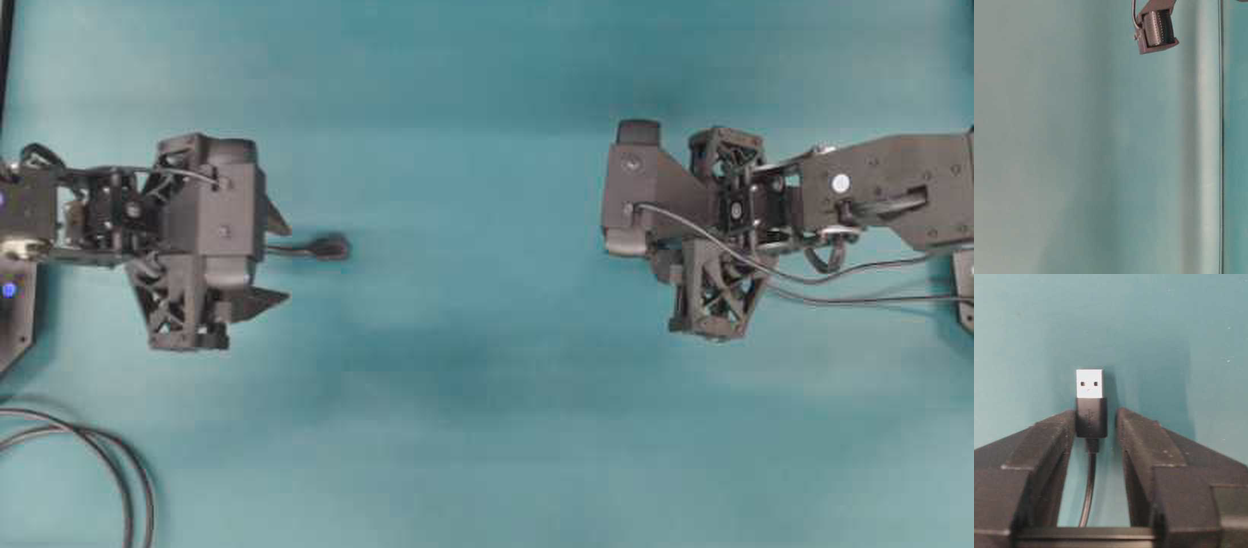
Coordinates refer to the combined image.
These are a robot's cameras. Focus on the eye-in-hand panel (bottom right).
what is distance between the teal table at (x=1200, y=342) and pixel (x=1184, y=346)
0.6cm
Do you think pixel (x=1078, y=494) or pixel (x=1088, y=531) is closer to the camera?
pixel (x=1088, y=531)
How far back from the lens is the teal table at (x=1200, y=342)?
15.4cm
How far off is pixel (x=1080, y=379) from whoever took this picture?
16.2cm
